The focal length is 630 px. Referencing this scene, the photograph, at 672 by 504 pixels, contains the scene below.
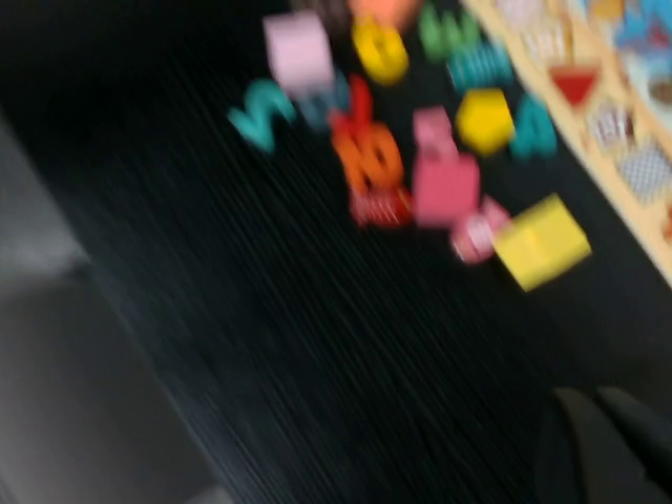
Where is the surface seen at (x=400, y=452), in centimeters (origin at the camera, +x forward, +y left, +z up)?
(39.0, -4.5, -11.8)

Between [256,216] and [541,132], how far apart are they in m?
0.194

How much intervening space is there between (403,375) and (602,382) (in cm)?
12.1

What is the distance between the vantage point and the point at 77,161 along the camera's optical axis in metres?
0.423

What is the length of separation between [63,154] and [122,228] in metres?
0.065

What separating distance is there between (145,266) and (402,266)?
6.53 inches

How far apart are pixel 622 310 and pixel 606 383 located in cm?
4.7

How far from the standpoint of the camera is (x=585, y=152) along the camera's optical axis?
41.6cm

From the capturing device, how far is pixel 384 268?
15.98 inches

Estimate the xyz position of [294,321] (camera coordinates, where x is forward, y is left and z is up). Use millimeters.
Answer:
(403, 21, -40)

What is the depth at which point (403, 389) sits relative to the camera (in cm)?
39.6

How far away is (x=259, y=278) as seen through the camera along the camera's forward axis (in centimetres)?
40.8

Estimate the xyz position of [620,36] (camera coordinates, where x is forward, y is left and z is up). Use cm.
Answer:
(42.4, -19.4, 14.9)

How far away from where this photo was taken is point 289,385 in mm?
398

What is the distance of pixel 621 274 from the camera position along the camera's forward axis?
1.321 feet

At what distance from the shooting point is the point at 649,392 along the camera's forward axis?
392 millimetres

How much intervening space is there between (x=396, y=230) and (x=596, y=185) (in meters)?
0.132

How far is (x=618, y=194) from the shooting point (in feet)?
1.352
